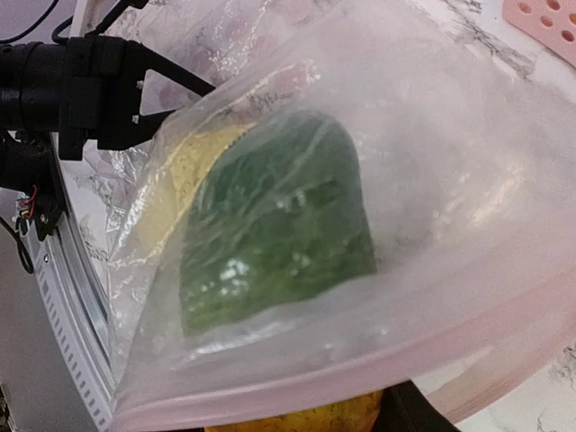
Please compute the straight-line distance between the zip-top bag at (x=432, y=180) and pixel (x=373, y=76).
73 millimeters

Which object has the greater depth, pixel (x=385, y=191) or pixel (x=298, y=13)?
Pixel (x=298, y=13)

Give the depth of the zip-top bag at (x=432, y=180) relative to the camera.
148 millimeters

